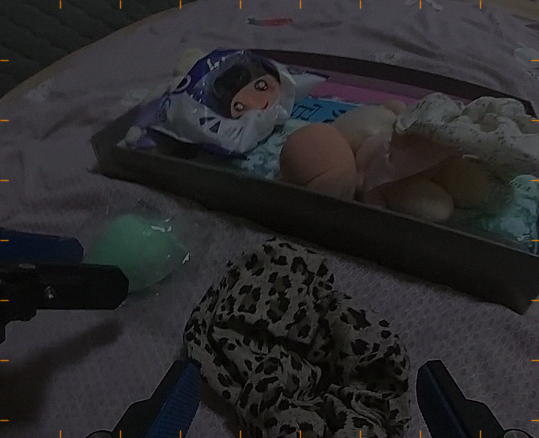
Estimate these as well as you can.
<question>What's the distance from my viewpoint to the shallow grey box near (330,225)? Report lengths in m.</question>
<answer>0.176 meters</answer>
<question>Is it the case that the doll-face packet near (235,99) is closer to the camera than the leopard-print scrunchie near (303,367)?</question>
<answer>No</answer>
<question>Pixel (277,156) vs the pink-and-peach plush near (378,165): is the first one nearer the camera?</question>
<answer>No</answer>
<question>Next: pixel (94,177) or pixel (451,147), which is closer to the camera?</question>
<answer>Pixel (451,147)</answer>
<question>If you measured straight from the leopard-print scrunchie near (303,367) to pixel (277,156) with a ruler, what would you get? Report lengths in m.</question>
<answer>0.121 meters</answer>
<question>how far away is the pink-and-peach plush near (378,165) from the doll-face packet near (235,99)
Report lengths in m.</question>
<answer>0.099 meters</answer>
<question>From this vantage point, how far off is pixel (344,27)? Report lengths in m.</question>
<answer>0.472 meters</answer>
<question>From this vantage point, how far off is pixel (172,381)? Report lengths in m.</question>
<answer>0.098 meters</answer>
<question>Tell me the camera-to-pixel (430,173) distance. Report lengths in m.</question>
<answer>0.156 meters</answer>
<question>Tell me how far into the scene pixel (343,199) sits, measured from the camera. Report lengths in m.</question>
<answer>0.163 meters</answer>
